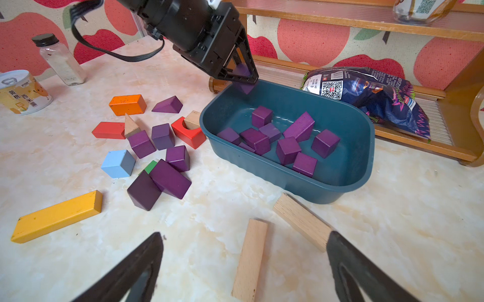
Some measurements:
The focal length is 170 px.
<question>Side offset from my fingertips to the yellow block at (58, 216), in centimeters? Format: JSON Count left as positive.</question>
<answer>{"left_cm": 24.7}</answer>
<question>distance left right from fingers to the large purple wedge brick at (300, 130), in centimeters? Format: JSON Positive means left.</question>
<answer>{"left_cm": -9.8}</answer>
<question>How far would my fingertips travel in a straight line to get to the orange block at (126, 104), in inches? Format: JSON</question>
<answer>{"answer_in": 15.0}</answer>
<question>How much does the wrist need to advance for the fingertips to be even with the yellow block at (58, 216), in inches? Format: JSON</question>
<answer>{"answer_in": 3.8}</answer>
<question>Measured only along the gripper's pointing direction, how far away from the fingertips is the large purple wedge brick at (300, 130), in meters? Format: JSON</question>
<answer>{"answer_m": 0.216}</answer>
